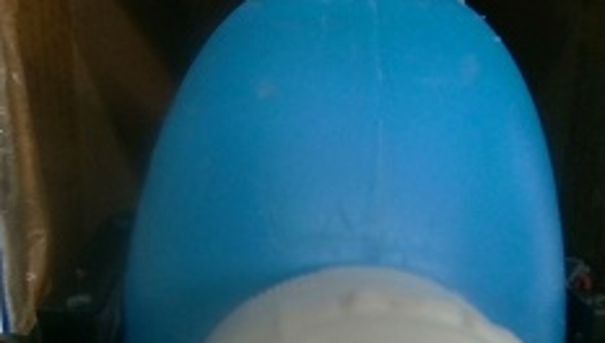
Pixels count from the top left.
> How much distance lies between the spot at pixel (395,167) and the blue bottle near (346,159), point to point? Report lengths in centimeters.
The distance is about 0.6 centimeters.
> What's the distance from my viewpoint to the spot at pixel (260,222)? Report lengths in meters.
That's 0.068 meters.
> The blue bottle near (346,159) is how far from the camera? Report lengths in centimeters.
The depth is 7.0 centimeters.
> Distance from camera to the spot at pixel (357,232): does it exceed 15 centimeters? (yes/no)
No
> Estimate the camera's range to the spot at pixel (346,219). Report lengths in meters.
The camera is 0.068 meters from the spot at pixel (346,219).
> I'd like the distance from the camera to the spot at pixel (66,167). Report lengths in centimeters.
7.8 centimeters from the camera.
